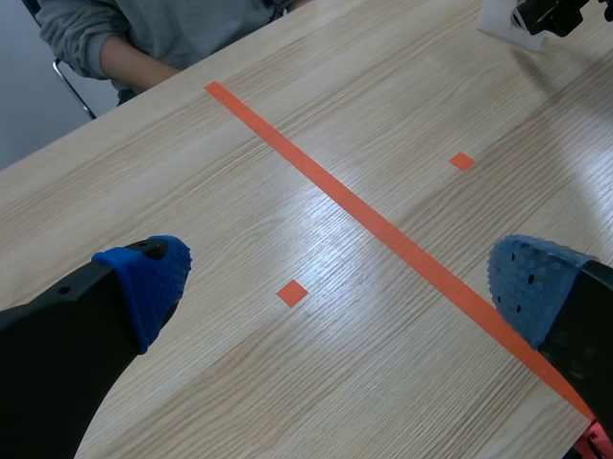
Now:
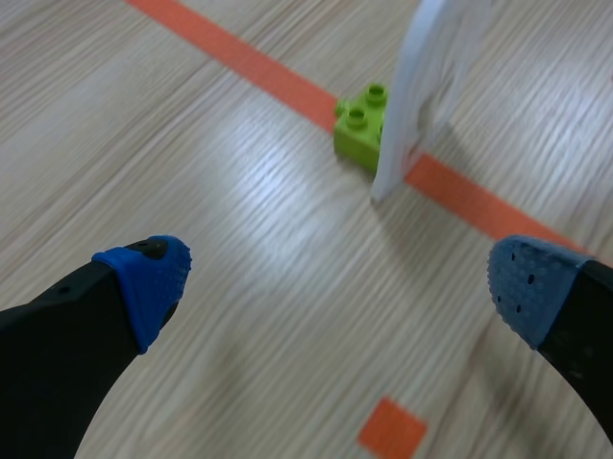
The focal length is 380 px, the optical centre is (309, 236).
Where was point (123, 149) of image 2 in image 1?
[215, 153]
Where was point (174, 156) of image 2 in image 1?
[237, 158]
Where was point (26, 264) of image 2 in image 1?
[164, 194]
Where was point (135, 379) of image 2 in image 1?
[199, 242]
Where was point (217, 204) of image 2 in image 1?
[251, 179]
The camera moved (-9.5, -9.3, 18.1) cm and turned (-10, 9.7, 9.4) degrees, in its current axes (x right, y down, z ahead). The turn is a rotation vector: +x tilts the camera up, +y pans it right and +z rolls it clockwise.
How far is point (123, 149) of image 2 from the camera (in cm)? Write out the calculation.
Same point in image 1: (215, 153)
Lens distortion: small
Without the rotation = (215, 153) rotated by (10, -9.7, -9.4) degrees = (116, 97)
Parallax in y = 97 - 149 = -52 px
Pixels from centre = 97 - 236 = -139 px
Depth = (focal length × move down - pixels from centre × move ahead) / parallax = (380 × (-9.3) - (-139) × 18.1) / (-52) = (-3534 - (-2515.9)) / (-52) = -1018.1 / (-52) = 19.6 cm
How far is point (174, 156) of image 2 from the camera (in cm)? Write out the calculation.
Same point in image 1: (237, 158)
Lens distortion: small
Without the rotation = (237, 158) rotated by (10, -9.7, -9.4) degrees = (143, 100)
Parallax in y = 100 - 156 = -56 px
Pixels from centre = 100 - 236 = -136 px
Depth = (focal length × move down - pixels from centre × move ahead) / parallax = (380 × (-9.3) - (-136) × 18.1) / (-56) = (-3534 - (-2461.6)) / (-56) = -1072.4 / (-56) = 19.2 cm
